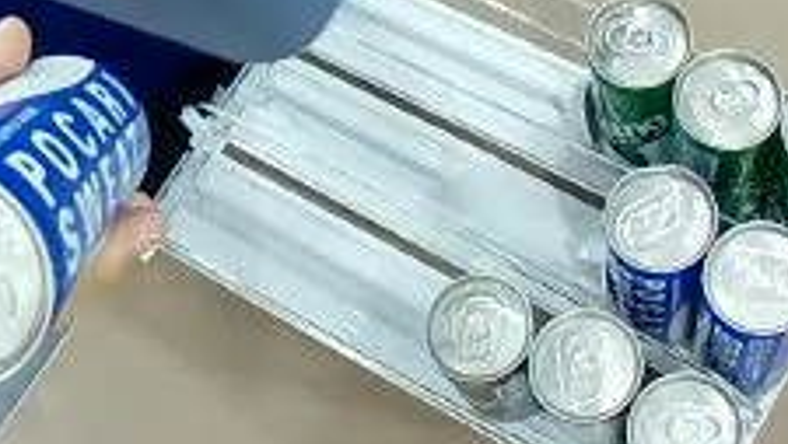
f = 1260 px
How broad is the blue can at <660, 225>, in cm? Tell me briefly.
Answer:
4.3 cm wide.
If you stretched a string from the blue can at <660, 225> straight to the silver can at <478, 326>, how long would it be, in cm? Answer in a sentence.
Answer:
My estimate is 9.5 cm.
